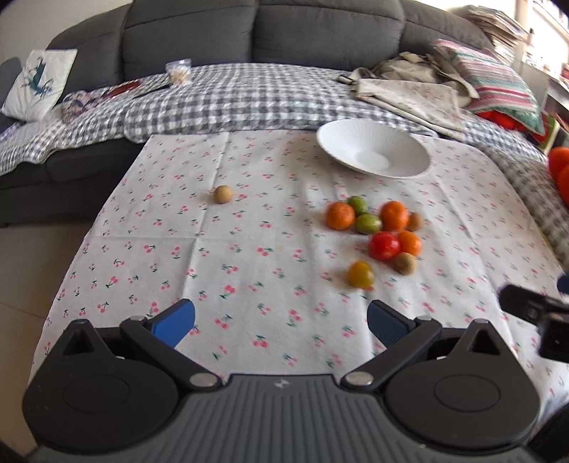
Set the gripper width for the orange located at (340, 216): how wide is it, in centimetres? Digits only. 3.7
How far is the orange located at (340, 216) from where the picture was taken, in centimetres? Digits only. 32.9
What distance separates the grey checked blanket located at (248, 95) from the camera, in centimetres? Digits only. 53.7
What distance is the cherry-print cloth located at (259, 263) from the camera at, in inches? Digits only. 12.2
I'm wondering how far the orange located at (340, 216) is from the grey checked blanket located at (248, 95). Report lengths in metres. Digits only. 0.392
